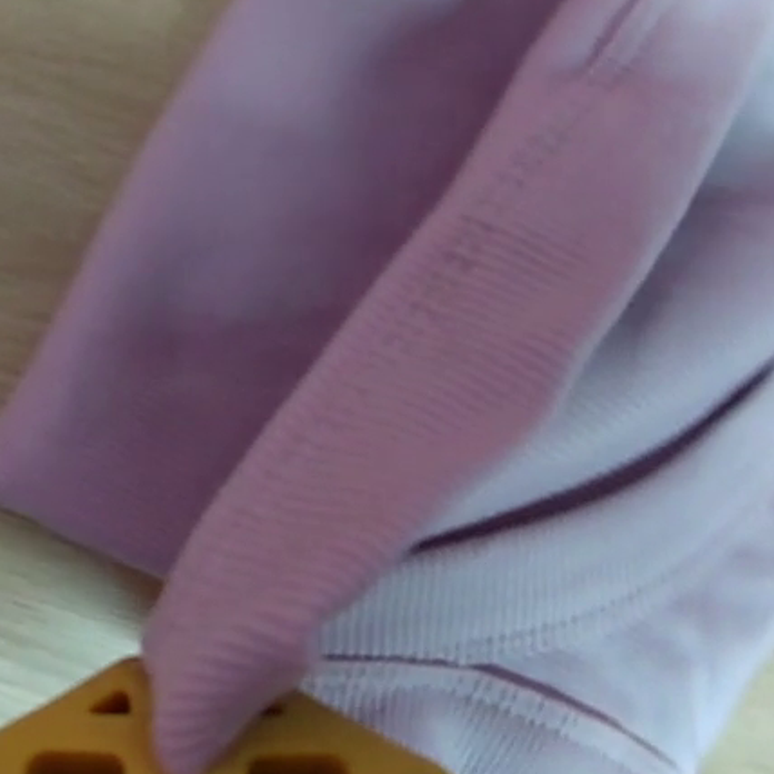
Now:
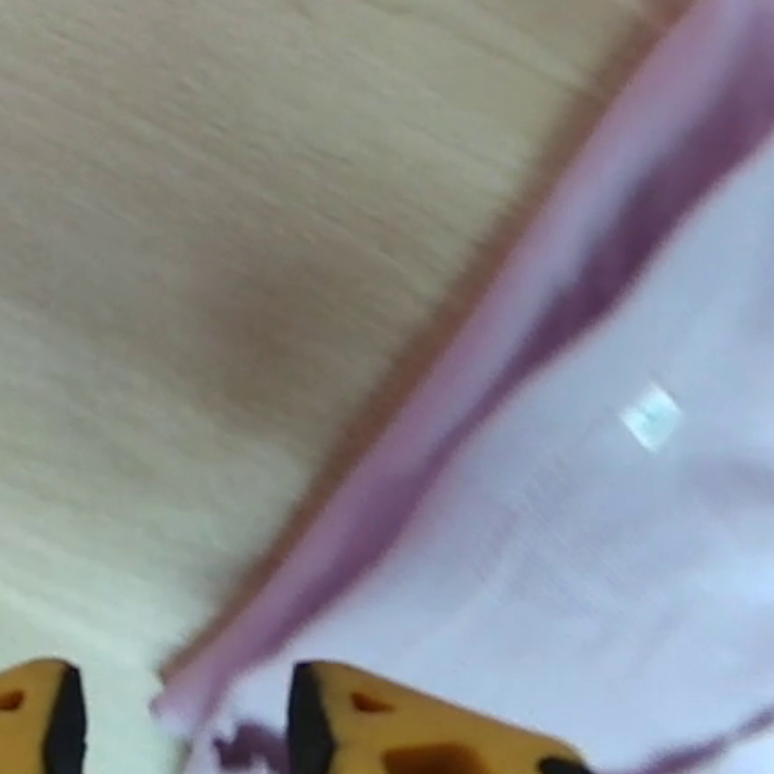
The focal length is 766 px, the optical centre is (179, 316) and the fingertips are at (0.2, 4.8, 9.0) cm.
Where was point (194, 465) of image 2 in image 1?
out of view
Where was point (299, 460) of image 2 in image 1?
[79, 114]
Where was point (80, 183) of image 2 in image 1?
out of view
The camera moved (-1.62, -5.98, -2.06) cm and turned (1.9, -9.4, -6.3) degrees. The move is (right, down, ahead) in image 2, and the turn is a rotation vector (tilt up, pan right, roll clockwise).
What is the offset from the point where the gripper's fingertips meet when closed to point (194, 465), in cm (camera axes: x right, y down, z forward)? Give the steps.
In image 1: out of view, so can't triangulate
Estimated depth ≈ 15.3 cm
Right of the camera = (x - centre x) * depth / focal length = (194 - 179) * 15.3 / 766 = 0.3 cm
Down from the camera = (y - centre y) * depth / focal length = (465 - 316) * 15.3 / 766 = 3.0 cm
Offset = (right, down, depth) - fingertips = (0.3, 3.0, 15.3) - (0.2, 4.8, 9.0) = (0.1, -1.8, 6.3) cm
Between the fingers? no
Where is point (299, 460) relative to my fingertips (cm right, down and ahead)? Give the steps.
In image 1: (79, 114)
Lens distortion: small
Without the rotation = (79, 114) rotated by (-1.9, 9.4, 6.3) degrees = (226, 139)
Shift in y = 139 - 460 = -321 px
Pixels from centre = 139 - 316 = -177 px
Depth = (focal length * move down - pixels from centre * move ahead) / shift = (766 * (-5.98) - (-177) * (-2.06)) / (-321) = (-4580.68 - 364.62) / (-321) = -4945.3 / (-321) = 15.4 cm
Right of the camera = (x - centre x) * depth / focal length = (299 - 179) * 15.4 / 766 = 2.4 cm
Down from the camera = (y - centre y) * depth / focal length = (460 - 316) * 15.4 / 766 = 2.9 cm
Offset = (right, down, depth) - fingertips = (2.4, 2.9, 15.4) - (0.2, 4.8, 9.0) = (2.2, -1.9, 6.4) cm
Between the fingers? no
